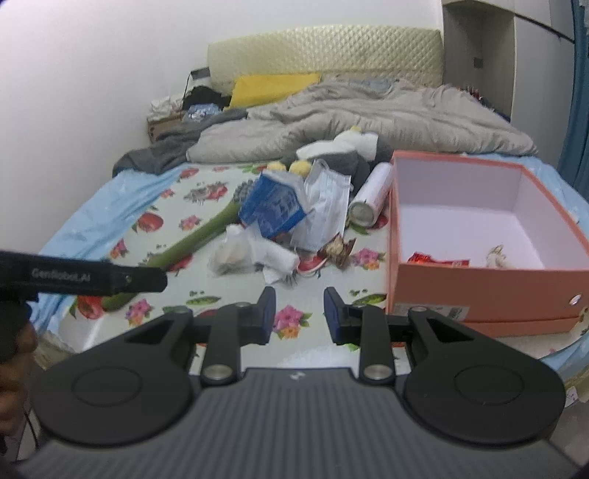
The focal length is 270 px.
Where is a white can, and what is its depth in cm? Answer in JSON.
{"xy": [364, 208], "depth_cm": 49.7}
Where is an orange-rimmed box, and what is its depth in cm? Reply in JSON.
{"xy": [452, 206], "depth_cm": 53.2}
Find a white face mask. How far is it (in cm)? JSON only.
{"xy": [326, 186], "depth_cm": 51.4}
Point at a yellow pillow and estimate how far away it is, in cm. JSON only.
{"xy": [252, 90], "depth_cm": 171.8}
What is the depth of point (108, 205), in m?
0.72
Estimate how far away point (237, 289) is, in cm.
41.4
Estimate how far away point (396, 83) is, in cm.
117.4
